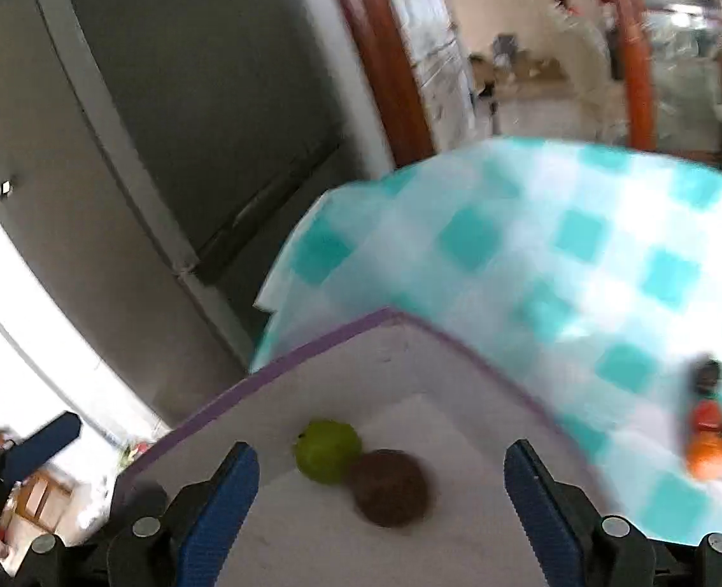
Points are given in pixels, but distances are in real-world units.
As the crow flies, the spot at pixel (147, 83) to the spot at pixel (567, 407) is 26.7 in.
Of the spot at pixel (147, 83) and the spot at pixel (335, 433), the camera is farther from the spot at pixel (147, 83).
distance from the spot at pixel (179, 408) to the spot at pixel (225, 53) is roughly 33.5 in
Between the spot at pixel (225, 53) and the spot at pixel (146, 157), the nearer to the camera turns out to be the spot at pixel (146, 157).
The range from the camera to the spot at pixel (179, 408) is 36.7 in.
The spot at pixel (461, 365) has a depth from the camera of 11.5 in.
